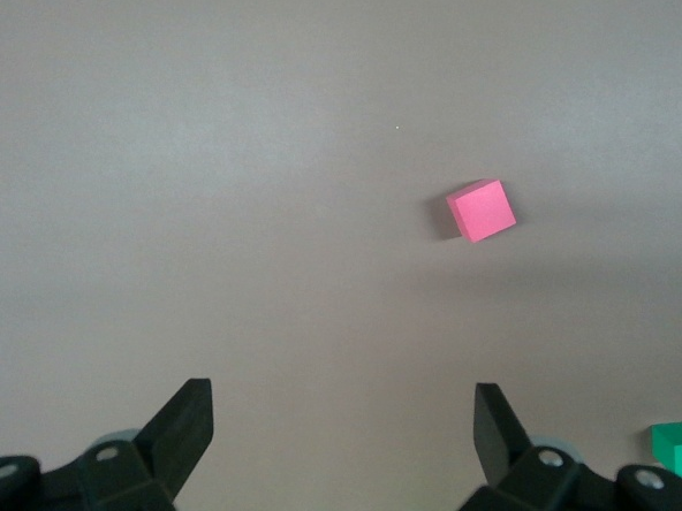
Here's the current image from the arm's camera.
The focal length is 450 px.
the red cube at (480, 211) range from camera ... 548 millimeters
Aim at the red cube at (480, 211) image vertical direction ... up
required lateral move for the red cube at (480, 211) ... right
